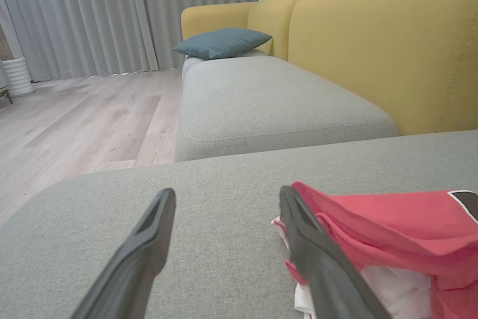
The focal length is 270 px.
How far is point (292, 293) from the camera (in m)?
0.218
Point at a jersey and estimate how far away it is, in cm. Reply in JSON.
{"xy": [421, 226], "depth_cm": 19.8}
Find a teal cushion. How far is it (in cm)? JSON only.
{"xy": [222, 42], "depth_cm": 159.0}
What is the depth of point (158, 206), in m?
0.094
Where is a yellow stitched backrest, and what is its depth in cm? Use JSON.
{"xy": [421, 46], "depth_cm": 60.7}
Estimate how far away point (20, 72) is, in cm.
274.4
